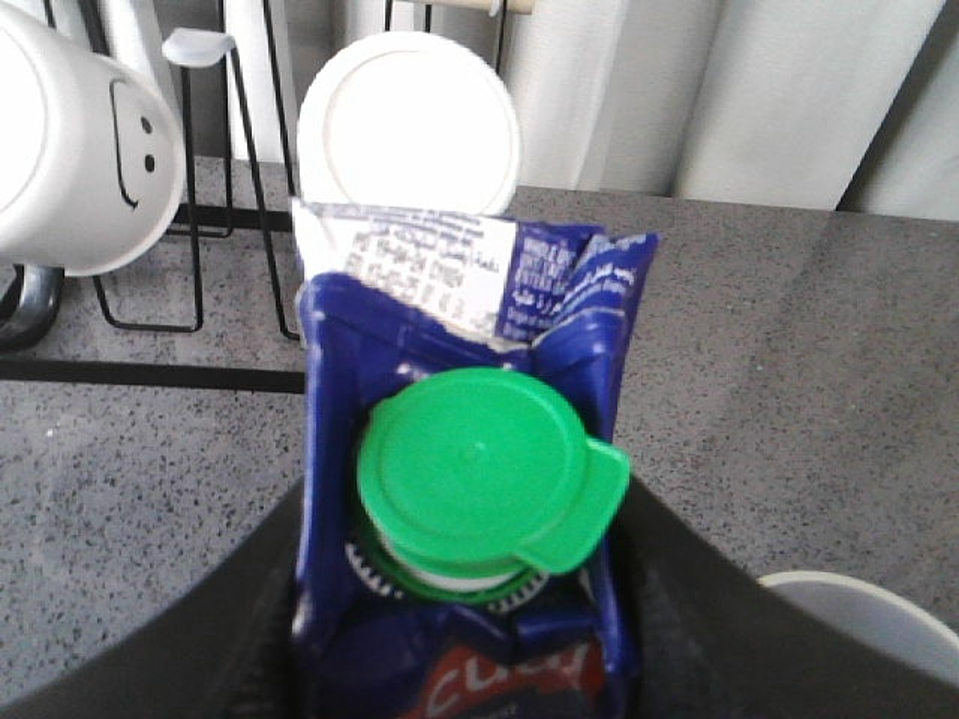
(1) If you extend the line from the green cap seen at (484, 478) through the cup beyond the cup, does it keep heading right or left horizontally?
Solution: left
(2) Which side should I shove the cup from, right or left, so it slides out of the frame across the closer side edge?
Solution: right
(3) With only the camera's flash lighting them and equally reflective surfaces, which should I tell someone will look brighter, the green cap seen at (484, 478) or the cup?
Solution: the green cap
